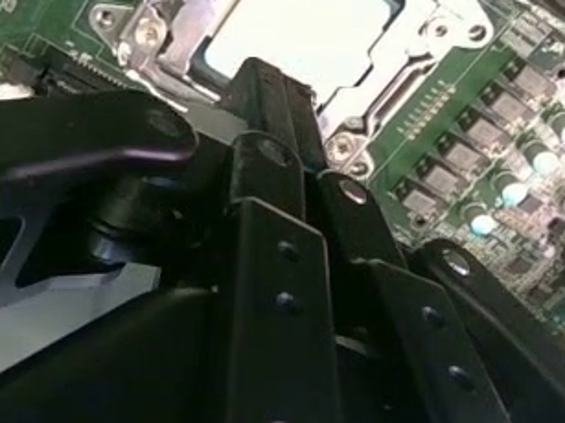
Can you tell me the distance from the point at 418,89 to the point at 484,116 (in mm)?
24

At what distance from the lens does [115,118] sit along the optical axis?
10.4 centimetres

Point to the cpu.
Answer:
[319, 8]

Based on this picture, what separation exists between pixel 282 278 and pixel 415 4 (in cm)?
14.2

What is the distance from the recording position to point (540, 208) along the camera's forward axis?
26.2 centimetres

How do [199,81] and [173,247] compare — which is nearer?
[173,247]

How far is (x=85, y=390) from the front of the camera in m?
0.069

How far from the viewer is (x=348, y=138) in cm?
23.1

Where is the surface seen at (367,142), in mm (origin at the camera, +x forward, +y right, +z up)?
(234, 27, 22)

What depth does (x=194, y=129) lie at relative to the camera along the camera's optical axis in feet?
0.375

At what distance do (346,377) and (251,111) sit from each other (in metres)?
0.067

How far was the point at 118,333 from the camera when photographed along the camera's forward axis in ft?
0.254

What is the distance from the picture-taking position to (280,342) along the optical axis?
0.078 m

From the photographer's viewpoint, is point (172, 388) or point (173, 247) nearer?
point (172, 388)

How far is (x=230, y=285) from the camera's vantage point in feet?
0.279

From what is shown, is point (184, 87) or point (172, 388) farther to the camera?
point (184, 87)

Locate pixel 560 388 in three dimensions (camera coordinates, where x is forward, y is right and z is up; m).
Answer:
(0.102, 0.036, -0.023)

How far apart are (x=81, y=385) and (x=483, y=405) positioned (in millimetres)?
44
